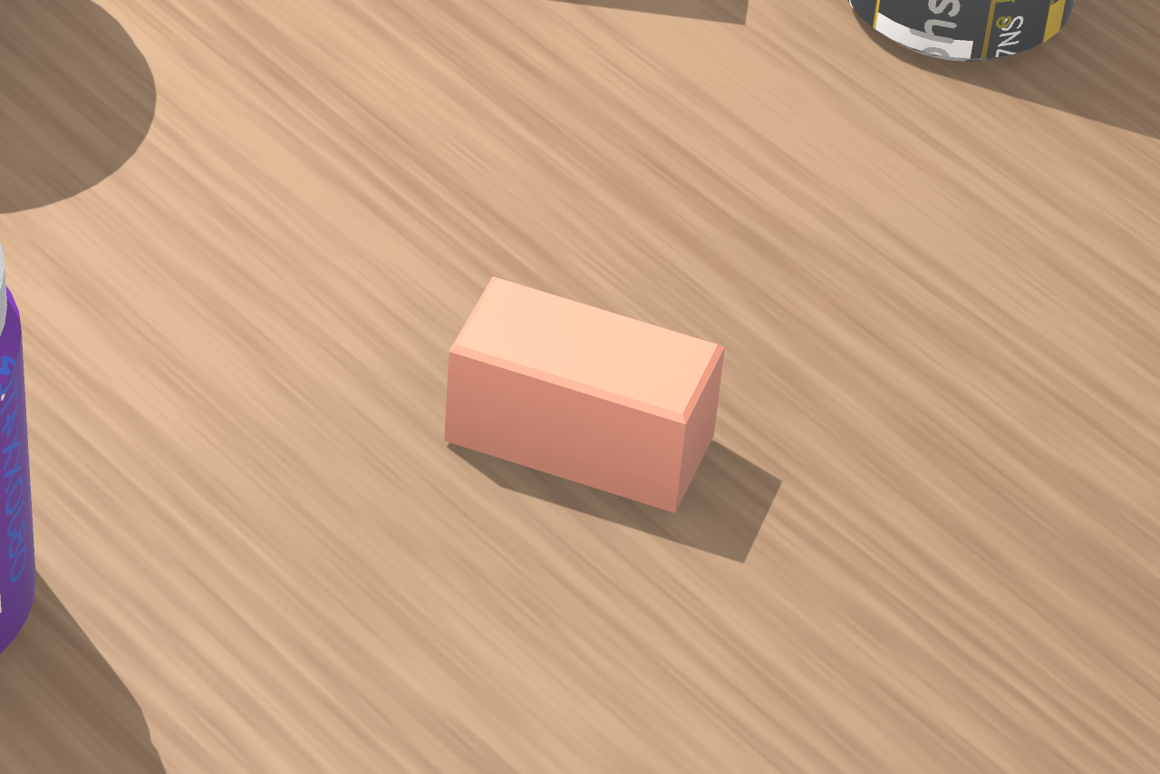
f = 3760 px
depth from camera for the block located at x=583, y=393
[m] Around 0.828 meters
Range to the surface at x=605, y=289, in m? Around 0.895 meters
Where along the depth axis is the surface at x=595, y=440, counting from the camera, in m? Around 0.836 meters
